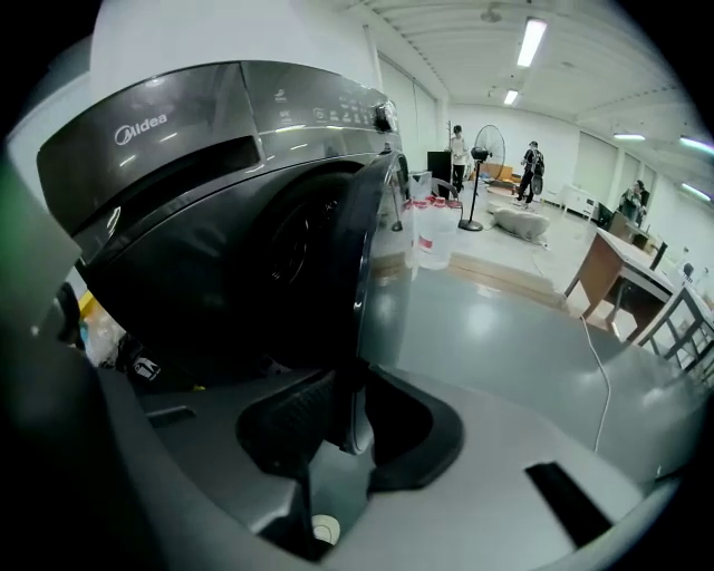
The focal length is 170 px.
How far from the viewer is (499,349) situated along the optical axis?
614 millimetres

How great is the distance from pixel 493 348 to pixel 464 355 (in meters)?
0.160

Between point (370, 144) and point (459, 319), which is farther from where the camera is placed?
point (459, 319)

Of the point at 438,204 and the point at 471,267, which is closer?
the point at 438,204

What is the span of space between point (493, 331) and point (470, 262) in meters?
0.836

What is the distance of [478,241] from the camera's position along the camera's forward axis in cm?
191.4

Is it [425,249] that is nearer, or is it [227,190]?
[227,190]

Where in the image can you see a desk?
[619, 262]

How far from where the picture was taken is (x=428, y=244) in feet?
3.727

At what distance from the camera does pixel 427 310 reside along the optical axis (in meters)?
0.852

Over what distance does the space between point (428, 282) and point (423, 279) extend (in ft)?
0.146

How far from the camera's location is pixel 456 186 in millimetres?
3460

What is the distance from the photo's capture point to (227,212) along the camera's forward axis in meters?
0.148

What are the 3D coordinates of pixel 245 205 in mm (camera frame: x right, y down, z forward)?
(-127, -87, 156)

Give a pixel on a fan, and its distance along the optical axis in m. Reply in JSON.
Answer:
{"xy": [480, 154], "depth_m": 1.587}

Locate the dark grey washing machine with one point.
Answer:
(201, 167)

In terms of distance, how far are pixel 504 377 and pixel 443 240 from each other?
2.931ft

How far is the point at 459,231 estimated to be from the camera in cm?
217.4

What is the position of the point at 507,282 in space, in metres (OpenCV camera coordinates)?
(1.139, -0.005, 1.052)

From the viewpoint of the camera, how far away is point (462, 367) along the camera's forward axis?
0.593 m
